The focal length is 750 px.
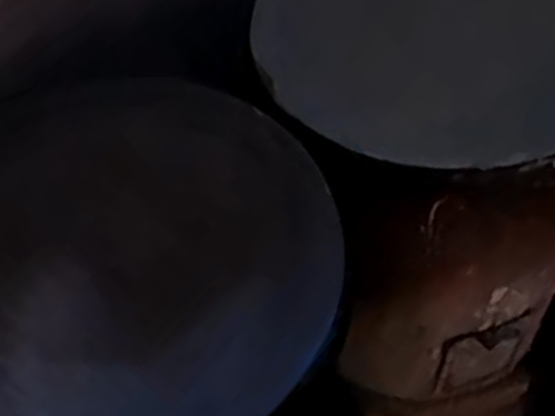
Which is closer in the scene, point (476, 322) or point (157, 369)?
point (157, 369)

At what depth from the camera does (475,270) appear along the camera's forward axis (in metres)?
0.82

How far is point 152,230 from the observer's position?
1.984 feet

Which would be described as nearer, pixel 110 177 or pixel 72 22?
pixel 110 177

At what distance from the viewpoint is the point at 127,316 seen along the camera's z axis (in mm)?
566

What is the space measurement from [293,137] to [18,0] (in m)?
0.38

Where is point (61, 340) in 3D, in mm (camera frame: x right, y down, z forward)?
(-163, 100, 553)

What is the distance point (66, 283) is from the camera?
22.91 inches

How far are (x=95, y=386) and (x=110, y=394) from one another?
1.3 centimetres

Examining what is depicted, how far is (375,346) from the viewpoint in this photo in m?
1.00

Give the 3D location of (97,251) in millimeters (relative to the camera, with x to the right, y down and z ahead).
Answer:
(-145, 35, 595)

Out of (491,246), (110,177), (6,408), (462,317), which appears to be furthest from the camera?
(462,317)

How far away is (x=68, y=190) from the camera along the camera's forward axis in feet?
2.01

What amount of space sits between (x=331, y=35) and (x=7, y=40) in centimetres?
43.1

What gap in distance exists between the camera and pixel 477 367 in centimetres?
100.8

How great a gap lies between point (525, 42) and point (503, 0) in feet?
0.37

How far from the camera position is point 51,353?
54.6cm

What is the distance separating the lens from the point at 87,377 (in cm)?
53.6

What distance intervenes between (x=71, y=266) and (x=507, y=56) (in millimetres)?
667

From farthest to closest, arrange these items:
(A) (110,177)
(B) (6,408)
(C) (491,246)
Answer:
(C) (491,246) → (A) (110,177) → (B) (6,408)

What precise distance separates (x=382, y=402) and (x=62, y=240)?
627 millimetres

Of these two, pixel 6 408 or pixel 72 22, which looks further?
pixel 72 22

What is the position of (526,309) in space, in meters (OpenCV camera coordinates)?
(0.293, 0.122, 0.920)
